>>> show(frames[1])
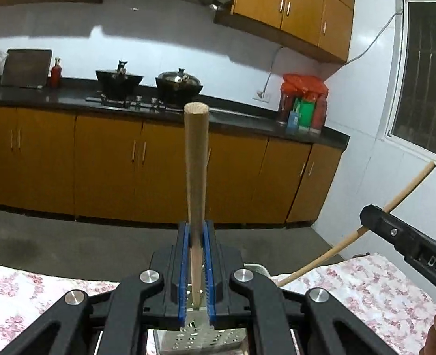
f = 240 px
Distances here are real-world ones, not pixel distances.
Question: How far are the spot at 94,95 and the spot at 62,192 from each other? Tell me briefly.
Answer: Roughly 2.1 feet in a straight line.

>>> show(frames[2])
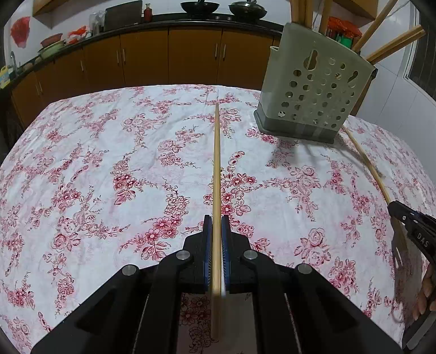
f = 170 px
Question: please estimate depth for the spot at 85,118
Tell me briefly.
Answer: Depth: 0.7 feet.

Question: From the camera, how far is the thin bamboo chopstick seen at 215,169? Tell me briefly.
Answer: 0.5 feet or so.

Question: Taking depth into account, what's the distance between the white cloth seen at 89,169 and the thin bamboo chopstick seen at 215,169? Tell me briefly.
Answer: 0.4 feet

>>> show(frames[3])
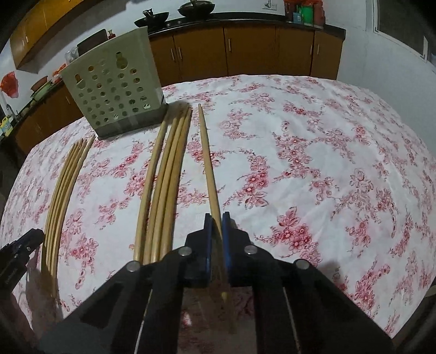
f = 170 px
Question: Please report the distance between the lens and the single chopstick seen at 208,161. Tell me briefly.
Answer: Estimated at 0.6 feet.

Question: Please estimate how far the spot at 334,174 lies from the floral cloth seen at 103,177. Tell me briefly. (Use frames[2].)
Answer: About 0.9 feet.

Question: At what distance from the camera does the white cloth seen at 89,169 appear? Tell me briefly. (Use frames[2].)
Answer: Maybe 0.5 feet.

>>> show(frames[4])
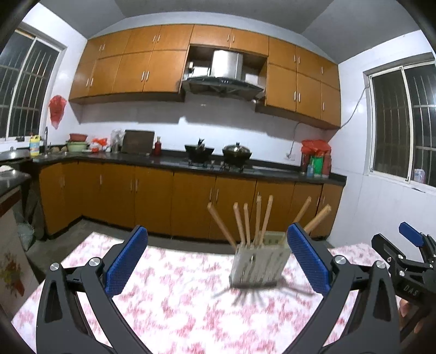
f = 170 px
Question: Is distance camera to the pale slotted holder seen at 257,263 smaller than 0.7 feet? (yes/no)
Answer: no

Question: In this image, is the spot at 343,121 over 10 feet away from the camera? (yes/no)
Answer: no

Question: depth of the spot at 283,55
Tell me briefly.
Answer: Estimated at 5.0 feet.

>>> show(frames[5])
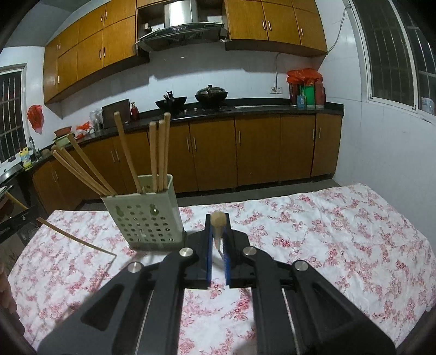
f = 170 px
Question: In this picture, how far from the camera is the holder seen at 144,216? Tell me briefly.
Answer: About 0.9 feet.

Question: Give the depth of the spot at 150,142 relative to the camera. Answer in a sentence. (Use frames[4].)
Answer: It's about 6.3 feet away.

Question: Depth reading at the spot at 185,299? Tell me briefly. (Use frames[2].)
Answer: 0.3 feet from the camera.

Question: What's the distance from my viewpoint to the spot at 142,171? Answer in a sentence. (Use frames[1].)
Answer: The depth is 4.5 feet.

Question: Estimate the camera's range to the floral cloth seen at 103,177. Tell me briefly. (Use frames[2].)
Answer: 0.5 feet or so.

